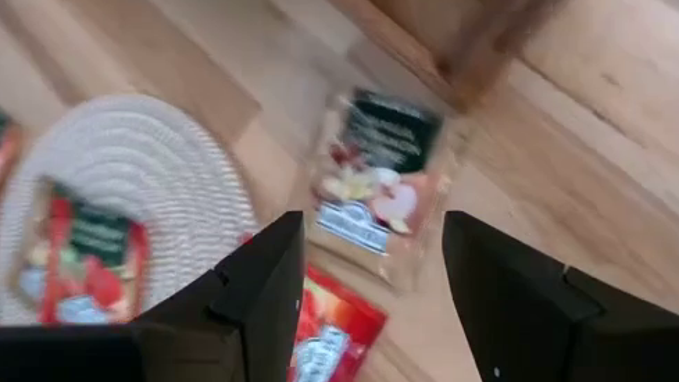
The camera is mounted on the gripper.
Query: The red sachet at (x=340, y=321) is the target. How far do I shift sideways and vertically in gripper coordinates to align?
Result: left: 10 mm; down: 85 mm
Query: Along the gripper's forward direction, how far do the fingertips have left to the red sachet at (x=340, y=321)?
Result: 63 mm
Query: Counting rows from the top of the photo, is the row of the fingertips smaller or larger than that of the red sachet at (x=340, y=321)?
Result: smaller
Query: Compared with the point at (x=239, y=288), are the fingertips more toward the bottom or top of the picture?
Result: top
